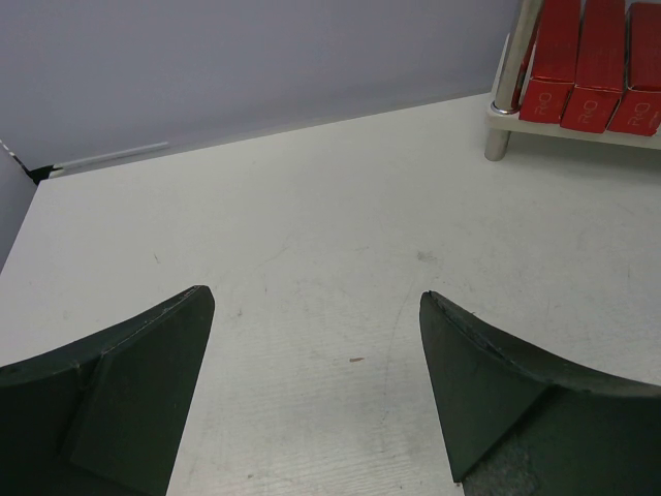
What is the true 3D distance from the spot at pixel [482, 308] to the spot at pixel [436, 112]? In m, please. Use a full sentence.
The spot at pixel [482, 308] and the spot at pixel [436, 112] sit about 0.310 metres from each other.
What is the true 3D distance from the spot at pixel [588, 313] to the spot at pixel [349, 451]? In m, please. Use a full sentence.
The spot at pixel [588, 313] and the spot at pixel [349, 451] sit about 0.238 metres from each other.
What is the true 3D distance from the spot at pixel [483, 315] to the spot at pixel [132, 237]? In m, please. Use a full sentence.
The spot at pixel [483, 315] and the spot at pixel [132, 237] sit about 0.399 metres from each other.
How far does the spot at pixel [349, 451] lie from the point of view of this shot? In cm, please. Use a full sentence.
The spot at pixel [349, 451] is at a depth of 31.0 centimetres.
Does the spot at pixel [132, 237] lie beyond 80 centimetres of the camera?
Nope.
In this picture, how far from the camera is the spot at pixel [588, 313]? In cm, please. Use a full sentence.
The spot at pixel [588, 313] sits 35.3 centimetres from the camera.
